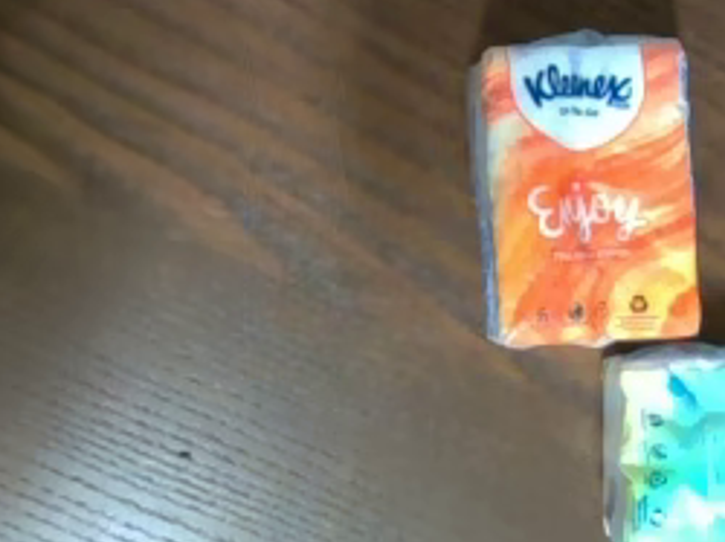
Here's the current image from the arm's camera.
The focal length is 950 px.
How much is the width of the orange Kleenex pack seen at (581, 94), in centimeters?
about 5.4 centimeters
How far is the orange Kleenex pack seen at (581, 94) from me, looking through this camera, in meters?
about 0.229 meters
